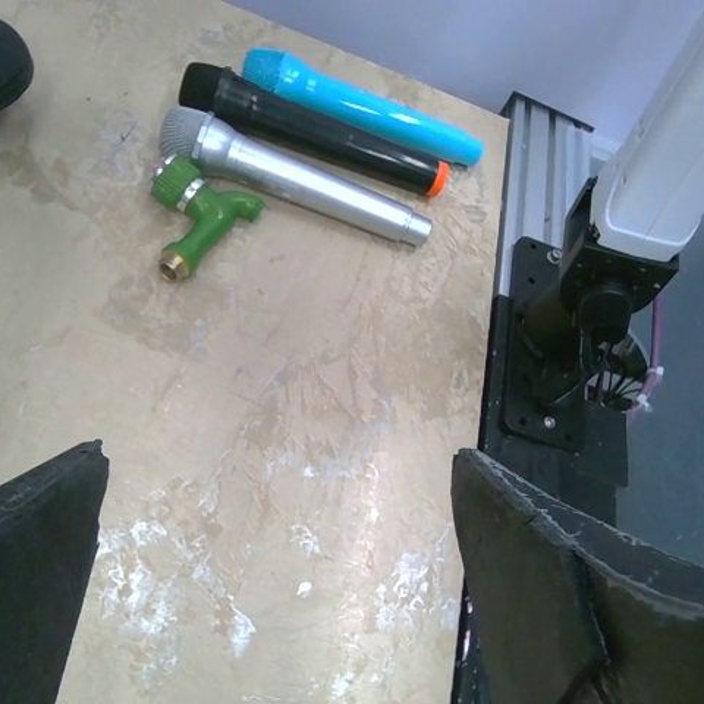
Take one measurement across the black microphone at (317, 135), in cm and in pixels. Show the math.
Actual size ≈ 24.0 cm
Edge pixels: (184, 78), (441, 189)
Apparent size = √((441 - 184)² + (189 - 78)²) = 280 px
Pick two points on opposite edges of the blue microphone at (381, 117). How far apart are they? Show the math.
Actual size ≈ 23.5 cm
Edge pixels: (245, 57), (477, 160)
Apparent size = √((477 - 245)² + (160 - 57)²) = 254 px
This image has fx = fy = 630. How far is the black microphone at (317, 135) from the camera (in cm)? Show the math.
Distance from the camera = focal length × actual size / apparent size = 630 × 24.0 / 280 = 54.0 cm
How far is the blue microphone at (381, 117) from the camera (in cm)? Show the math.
Distance from the camera = focal length × actual size / apparent size = 630 × 23.5 / 254 = 58.3 cm
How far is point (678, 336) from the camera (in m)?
0.588
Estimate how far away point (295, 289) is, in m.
0.500
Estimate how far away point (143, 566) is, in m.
0.380
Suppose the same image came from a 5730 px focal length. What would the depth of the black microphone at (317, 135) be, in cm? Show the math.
Distance from the camera = focal length × actual size / apparent size = 5730 × 24.0 / 280 = 491.1 cm
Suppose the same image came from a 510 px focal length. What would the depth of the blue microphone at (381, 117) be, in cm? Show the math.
Distance from the camera = focal length × actual size / apparent size = 510 × 23.5 / 254 = 47.2 cm
